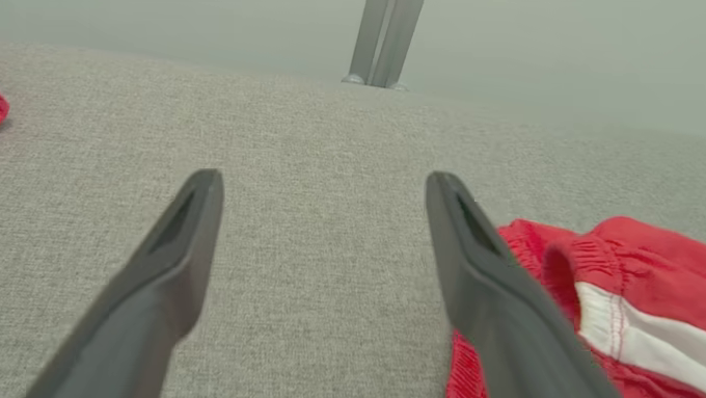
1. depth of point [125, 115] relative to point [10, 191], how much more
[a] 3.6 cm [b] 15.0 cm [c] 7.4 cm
c
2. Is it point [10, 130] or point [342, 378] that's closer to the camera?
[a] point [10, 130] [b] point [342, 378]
b
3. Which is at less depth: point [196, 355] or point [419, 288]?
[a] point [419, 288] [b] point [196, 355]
b
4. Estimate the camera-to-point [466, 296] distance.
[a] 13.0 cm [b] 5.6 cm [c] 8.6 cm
c
